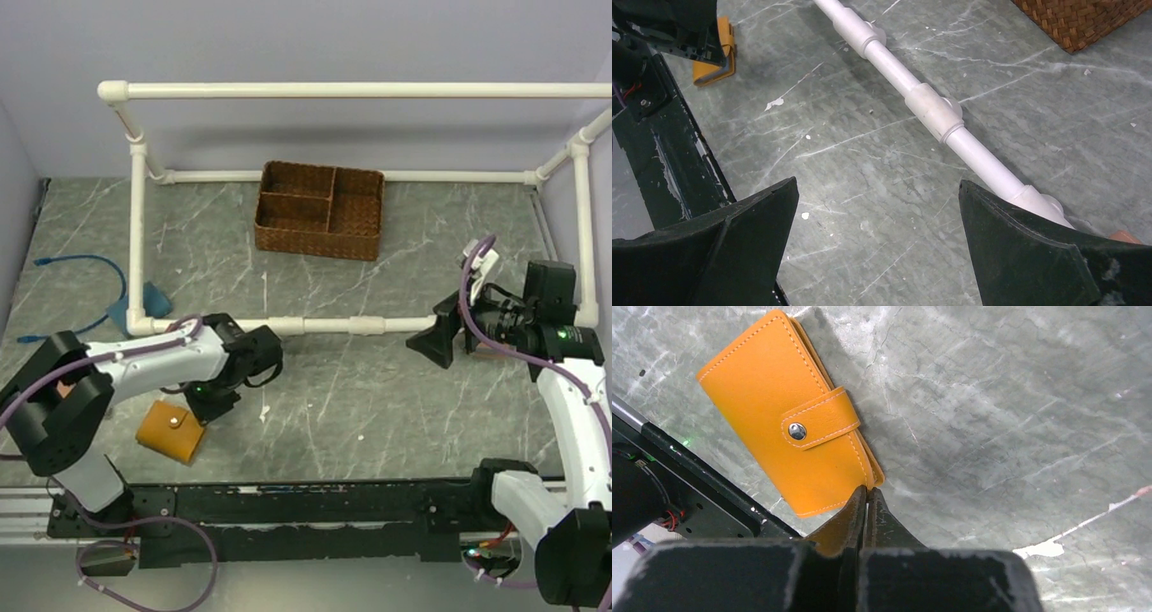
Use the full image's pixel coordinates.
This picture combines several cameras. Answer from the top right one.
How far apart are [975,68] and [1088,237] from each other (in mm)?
316

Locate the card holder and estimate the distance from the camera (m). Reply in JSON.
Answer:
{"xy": [714, 71], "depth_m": 0.433}

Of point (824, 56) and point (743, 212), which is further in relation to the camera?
point (824, 56)

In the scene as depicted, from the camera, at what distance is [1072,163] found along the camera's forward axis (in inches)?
11.93

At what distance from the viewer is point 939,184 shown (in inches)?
12.92

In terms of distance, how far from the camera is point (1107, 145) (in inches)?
11.82

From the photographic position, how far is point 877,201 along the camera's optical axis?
1.113ft

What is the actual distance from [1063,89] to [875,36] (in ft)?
0.769

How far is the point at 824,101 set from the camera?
395 millimetres

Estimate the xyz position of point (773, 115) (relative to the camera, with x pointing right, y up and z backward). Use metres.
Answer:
(-0.168, 0.053, -0.408)

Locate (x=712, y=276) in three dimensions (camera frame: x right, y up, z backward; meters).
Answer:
(-0.050, -0.035, -0.078)

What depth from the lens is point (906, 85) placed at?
1.009 feet

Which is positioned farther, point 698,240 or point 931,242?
point 931,242

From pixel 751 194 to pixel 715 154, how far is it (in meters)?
0.095

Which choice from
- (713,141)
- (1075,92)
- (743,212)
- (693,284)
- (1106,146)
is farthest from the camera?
(713,141)

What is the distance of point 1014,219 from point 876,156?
271 millimetres

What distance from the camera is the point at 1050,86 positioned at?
331 mm

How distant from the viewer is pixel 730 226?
0.285 feet
